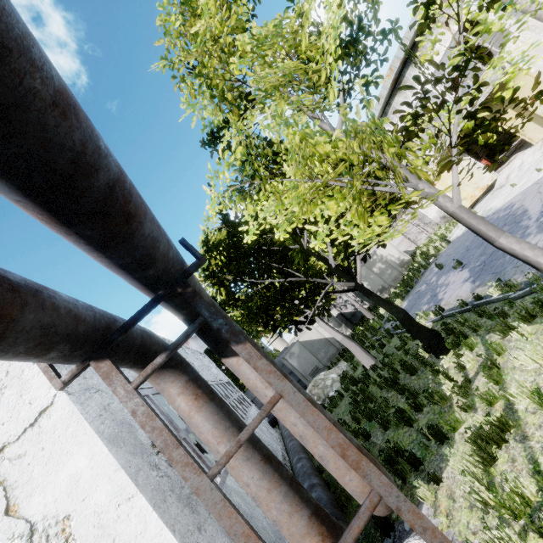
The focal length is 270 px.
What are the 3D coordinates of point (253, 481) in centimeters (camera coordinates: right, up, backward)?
(-24, -278, -360)

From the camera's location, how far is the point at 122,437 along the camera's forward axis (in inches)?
148

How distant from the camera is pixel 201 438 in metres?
3.85

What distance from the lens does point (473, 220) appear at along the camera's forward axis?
4.36 metres

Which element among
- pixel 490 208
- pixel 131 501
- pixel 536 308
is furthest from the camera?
pixel 490 208

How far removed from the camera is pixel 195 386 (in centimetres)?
403

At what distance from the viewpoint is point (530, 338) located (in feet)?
16.3

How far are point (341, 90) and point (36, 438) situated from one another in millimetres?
6920

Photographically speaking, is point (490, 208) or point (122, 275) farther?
point (490, 208)

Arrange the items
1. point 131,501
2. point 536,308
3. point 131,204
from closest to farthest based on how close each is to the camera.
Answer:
point 131,204 < point 131,501 < point 536,308

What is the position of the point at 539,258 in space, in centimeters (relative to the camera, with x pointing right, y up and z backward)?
(396, 19, -402)

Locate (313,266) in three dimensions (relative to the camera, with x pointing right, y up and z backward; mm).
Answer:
(1908, 212, -12336)

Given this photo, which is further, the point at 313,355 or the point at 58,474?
the point at 313,355

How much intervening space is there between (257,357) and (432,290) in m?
14.0

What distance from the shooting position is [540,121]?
610 inches

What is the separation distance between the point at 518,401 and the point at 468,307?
4.66 meters

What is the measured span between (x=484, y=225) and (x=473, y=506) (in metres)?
4.05

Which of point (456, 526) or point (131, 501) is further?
point (456, 526)

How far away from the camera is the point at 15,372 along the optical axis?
359 cm

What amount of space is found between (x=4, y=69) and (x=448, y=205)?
205 inches

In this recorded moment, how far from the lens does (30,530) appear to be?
3.02 metres

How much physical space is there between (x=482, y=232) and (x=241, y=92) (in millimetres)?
4935

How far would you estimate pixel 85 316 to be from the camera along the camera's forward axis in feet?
7.71
